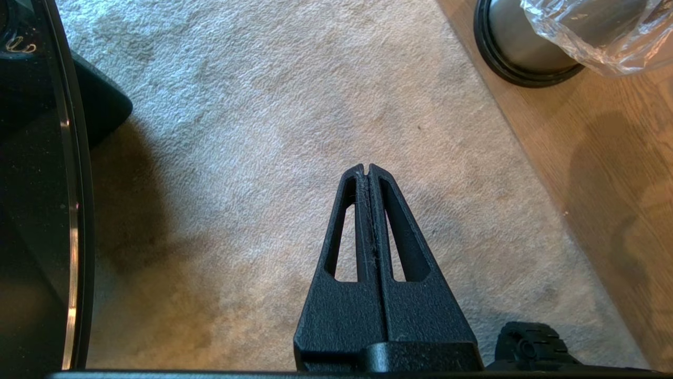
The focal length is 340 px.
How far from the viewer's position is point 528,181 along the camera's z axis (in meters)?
0.632

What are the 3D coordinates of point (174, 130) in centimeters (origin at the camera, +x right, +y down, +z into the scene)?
(-29.6, -12.3, 62.9)

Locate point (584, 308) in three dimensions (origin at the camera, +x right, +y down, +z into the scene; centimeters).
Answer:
(46.7, 20.7, 64.0)

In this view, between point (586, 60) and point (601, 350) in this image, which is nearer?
point (586, 60)

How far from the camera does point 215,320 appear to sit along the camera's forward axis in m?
0.639

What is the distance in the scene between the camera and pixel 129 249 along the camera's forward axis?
2.091 ft

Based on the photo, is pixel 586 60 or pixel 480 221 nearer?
pixel 586 60

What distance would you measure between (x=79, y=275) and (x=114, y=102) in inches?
18.14

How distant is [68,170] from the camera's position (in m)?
0.187

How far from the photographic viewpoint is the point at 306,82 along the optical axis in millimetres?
627

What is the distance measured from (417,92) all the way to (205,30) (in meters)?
0.404

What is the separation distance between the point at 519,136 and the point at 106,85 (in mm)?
693

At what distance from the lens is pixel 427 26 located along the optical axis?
626 mm

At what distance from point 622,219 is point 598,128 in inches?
6.97

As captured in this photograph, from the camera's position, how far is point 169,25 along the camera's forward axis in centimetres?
62.4

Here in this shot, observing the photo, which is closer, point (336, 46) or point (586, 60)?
point (586, 60)

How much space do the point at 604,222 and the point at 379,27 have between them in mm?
554

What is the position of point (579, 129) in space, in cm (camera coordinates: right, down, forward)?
(45.2, -12.7, 63.3)

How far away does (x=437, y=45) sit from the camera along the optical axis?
0.626m

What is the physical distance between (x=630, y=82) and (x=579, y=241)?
306 millimetres

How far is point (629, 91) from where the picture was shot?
24.88 inches
